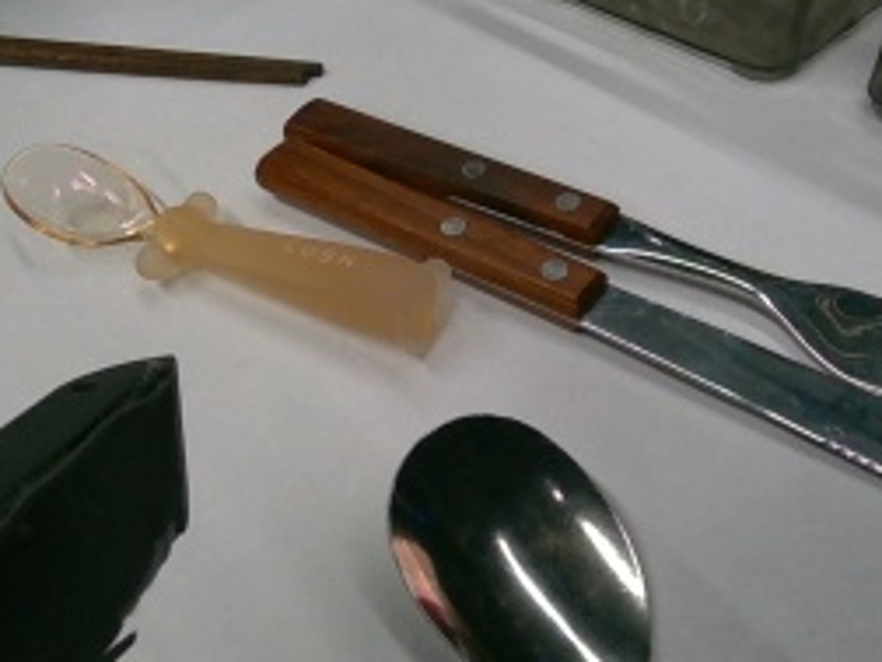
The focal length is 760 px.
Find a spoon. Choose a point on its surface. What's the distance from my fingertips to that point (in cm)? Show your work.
Where the fingertips would meet: at (528, 370), depth ≈ 11.2 cm
Spoon: at (516, 562), depth ≈ 11.8 cm
Forward = object depth − fingertip depth = 11.8 − 11.2 = 0.6 cm
Right of the fingertips ≈ -0.1 cm
Down from the fingertips ≈ 3.0 cm
Total distance = √(forward² + right² + down²) = √(0.6² + (-0.1)² + 3.0²) = 3.1 cm
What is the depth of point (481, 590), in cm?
11.5
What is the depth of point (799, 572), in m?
0.124
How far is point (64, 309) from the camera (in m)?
0.188
